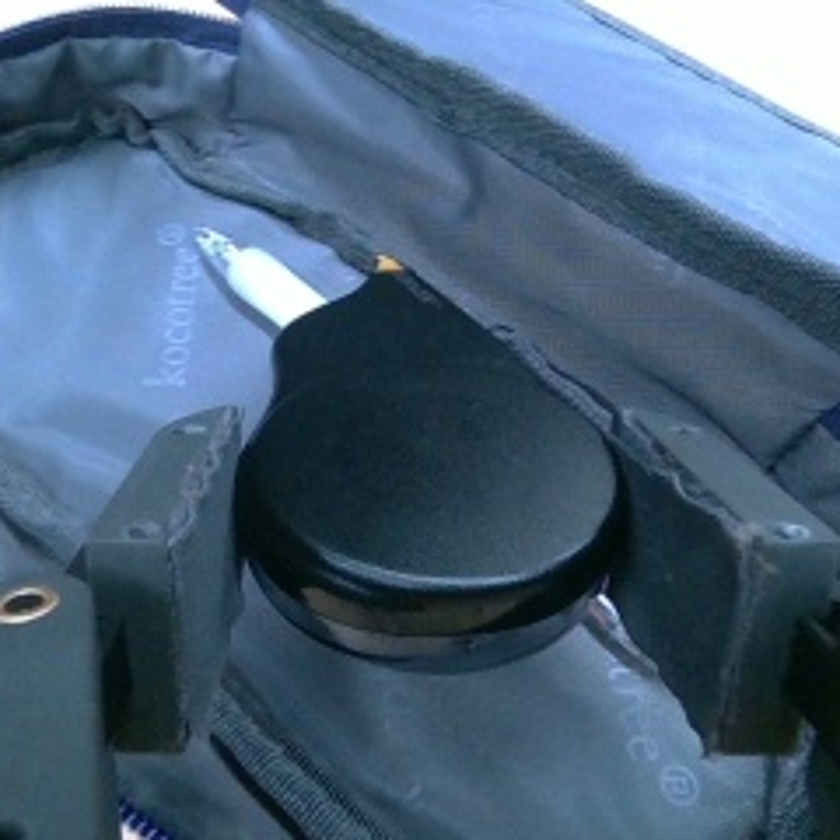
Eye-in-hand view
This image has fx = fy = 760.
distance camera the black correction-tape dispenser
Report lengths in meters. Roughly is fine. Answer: about 0.09 m
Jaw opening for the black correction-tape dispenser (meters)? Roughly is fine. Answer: about 0.05 m
